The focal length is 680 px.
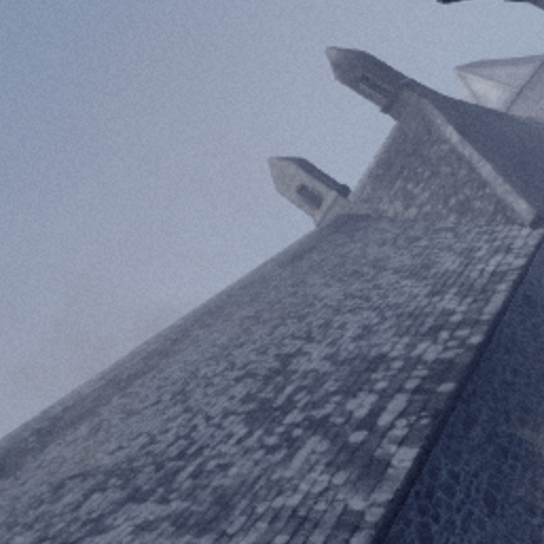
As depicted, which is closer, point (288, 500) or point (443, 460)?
point (288, 500)

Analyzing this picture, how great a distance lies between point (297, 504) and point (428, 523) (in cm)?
173

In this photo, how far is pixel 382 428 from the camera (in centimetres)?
1170

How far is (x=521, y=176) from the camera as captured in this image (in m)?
23.2

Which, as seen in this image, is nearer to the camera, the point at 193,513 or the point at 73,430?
the point at 193,513

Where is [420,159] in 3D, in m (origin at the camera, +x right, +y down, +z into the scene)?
(5.33, -4.38, 26.42)

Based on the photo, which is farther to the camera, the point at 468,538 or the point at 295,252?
the point at 295,252

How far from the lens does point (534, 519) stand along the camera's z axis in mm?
11272

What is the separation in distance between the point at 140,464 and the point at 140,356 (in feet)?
20.0

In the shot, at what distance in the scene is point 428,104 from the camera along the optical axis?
26.4 metres

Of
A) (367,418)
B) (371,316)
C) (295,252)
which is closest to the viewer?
(367,418)

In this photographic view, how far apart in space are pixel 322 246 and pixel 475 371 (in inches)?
484

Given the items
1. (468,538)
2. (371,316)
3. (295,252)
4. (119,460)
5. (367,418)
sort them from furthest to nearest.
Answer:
(295,252), (371,316), (119,460), (367,418), (468,538)

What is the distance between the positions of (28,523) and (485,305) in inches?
406

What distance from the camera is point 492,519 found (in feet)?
35.5

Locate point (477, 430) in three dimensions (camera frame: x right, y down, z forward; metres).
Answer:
(3.19, 2.48, 12.24)

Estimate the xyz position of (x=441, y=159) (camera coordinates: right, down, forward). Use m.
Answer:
(5.83, -4.19, 25.35)

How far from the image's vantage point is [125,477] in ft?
40.4

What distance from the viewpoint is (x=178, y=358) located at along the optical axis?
58.4ft

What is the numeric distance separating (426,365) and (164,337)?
837cm

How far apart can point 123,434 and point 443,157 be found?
16.2m

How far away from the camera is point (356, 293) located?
1890cm

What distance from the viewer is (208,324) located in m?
20.0
